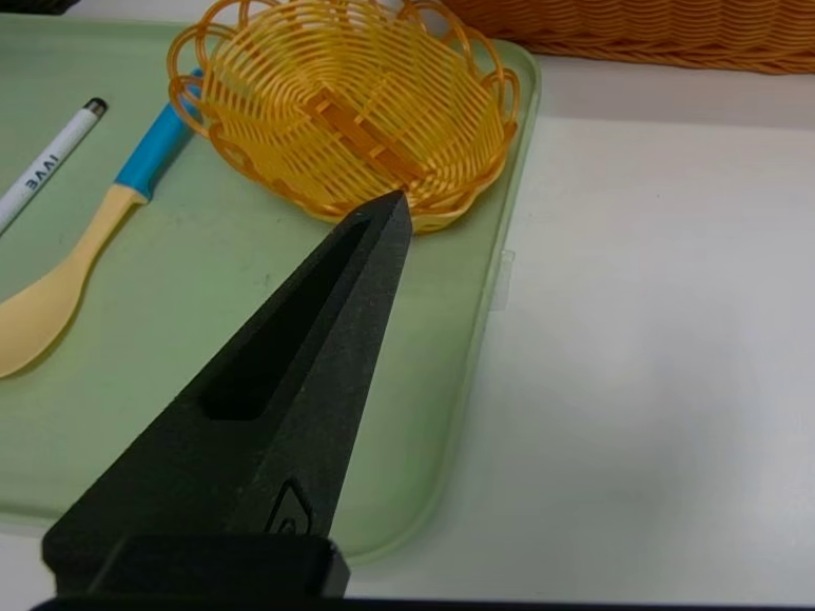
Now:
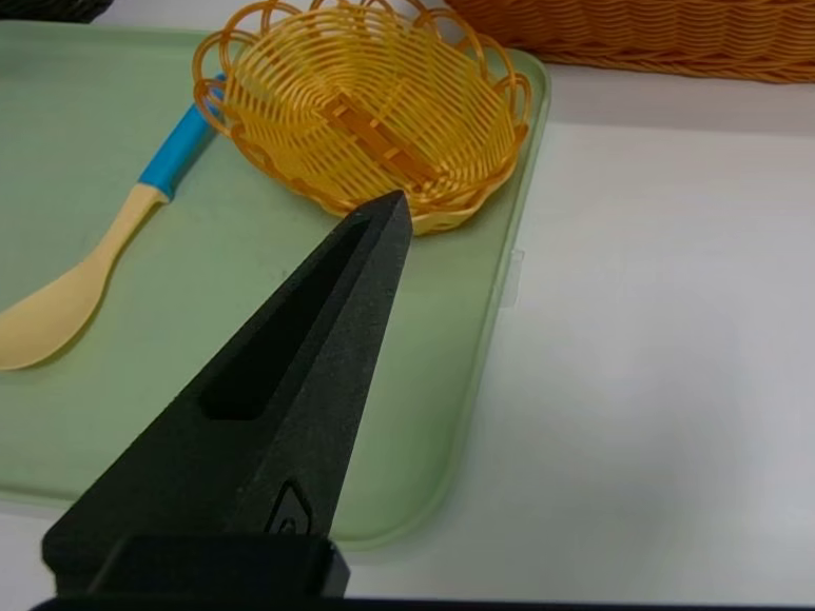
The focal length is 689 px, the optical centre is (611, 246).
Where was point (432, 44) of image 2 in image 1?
[417, 37]
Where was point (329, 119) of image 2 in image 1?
[311, 115]
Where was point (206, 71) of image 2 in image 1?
[181, 66]
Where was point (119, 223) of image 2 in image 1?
[96, 226]
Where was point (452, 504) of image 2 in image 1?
[443, 515]
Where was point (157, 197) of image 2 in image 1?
[135, 198]
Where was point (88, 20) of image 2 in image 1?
[60, 11]
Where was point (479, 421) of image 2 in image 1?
[470, 430]
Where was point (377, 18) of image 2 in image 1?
[360, 10]
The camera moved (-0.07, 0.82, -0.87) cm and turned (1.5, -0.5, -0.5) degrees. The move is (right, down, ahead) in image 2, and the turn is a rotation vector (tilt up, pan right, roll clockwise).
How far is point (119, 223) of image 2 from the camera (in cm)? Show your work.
Match in image 1: (96, 226)
Lens distortion: small
Corrected for the turn = (96, 226) rotated by (-1.5, 0.5, 0.5) degrees = (106, 240)
Shift in y = 240 - 223 = 17 px
Pixels from centre = 240 - 246 = -6 px
Depth = (focal length * move down - pixels from centre * move ahead) / shift = (689 * 0.82 - (-6) * (-0.87)) / 17 = (564.98 - 5.22) / 17 = 559.76 / 17 = 32.9 cm
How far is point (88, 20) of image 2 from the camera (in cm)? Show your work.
Match in image 1: (60, 11)
Lens distortion: small
Corrected for the turn = (60, 11) rotated by (-1.5, 0.5, 0.5) degrees = (76, 28)
Shift in x = 76 - 88 = -12 px
Pixels from centre = 76 - 611 = -535 px
Depth = (focal length * move right - pixels from centre * move ahead) / shift = (689 * (-0.07) - (-535) * (-0.87)) / (-12) = (-48.23 - 465.45) / (-12) = -513.68 / (-12) = 42.8 cm
